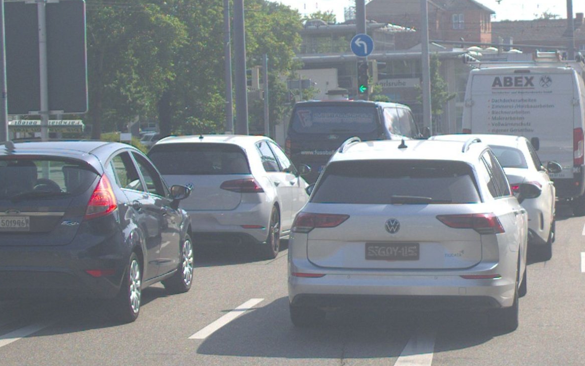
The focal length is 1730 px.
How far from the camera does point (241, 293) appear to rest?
16.2 metres

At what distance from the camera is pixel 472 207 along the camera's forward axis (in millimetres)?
12289

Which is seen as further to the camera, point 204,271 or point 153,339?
point 204,271

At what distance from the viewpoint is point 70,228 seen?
43.2 feet

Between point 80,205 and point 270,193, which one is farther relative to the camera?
point 270,193

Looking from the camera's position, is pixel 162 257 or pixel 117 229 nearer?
pixel 117 229

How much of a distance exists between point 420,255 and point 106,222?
8.32 ft

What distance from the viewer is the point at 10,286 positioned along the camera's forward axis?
1323 cm

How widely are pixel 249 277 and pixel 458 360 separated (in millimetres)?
6471

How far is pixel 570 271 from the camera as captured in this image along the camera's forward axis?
18.3 meters

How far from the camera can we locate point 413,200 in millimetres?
12244

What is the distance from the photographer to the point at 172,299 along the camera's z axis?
15.7m

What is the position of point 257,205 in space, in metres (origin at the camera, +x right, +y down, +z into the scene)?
(-0.40, 0.25, 19.50)

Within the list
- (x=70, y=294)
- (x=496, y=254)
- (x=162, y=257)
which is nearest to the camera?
(x=496, y=254)

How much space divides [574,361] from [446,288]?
105 centimetres

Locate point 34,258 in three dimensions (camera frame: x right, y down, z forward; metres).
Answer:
(-1.96, 0.57, 13.16)

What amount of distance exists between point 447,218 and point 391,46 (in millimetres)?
31507

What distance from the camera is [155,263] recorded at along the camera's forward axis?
46.1 feet

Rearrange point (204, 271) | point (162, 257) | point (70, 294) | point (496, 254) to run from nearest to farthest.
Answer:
1. point (496, 254)
2. point (70, 294)
3. point (162, 257)
4. point (204, 271)

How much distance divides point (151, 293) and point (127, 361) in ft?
7.49

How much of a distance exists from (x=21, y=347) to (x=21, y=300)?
1567 mm

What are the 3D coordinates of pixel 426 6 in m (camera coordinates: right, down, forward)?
(3.39, -4.45, 43.63)

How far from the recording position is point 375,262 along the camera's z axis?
12079 mm
